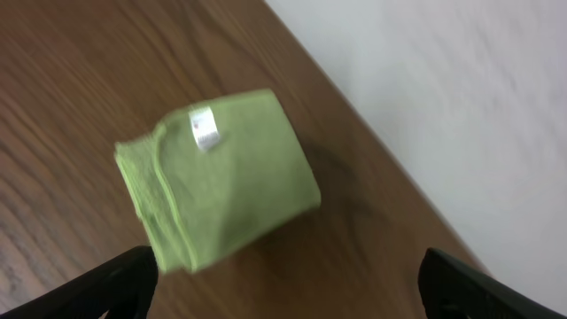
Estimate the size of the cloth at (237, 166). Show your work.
True size ≈ 14.8 cm
Endpoints: (136, 213), (297, 140)
Size in the image = √((297 - 136)² + (213 - 140)²) = 177 px
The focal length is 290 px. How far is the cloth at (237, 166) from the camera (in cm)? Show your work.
Distance = focal length × true size / size in the image = 290 × 14.8 / 177 = 24.2 cm
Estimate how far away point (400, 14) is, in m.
0.290
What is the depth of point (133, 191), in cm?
22.1
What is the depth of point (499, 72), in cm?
27.2
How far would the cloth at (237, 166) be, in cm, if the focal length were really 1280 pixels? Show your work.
Distance = focal length × true size / size in the image = 1280 × 14.8 / 177 = 107.0 cm
